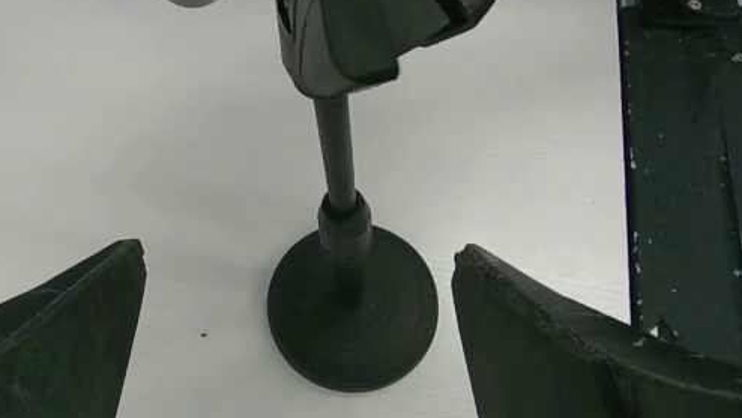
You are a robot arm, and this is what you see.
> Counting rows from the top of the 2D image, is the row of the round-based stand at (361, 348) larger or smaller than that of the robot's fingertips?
larger
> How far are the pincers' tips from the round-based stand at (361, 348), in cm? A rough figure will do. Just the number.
23
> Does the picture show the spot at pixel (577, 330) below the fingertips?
yes
